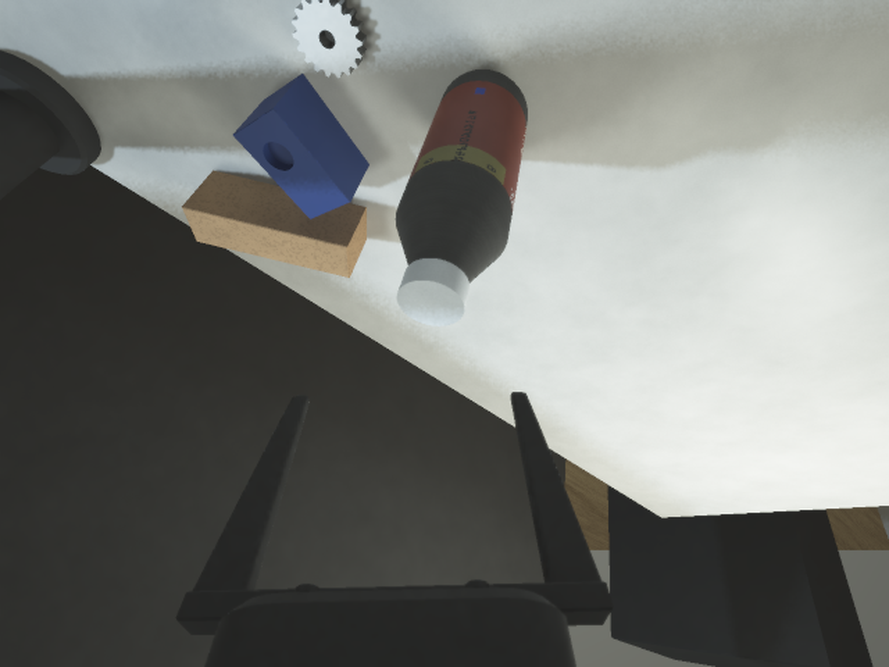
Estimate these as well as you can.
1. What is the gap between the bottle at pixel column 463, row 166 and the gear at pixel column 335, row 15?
~5 centimetres
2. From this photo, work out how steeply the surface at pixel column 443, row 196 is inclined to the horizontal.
~64°
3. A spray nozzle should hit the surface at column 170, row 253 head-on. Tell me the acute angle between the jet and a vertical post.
~90°
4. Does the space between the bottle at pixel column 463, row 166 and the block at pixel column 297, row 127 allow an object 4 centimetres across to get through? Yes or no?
yes
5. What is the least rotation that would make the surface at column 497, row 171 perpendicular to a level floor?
~0°
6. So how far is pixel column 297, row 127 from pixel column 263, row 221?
~9 centimetres
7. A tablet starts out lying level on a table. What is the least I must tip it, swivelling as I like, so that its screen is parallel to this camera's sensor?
~55°
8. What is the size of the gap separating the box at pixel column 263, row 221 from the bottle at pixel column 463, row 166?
~9 centimetres
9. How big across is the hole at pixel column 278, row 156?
~2 centimetres
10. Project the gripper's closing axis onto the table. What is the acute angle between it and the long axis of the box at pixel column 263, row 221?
~8°
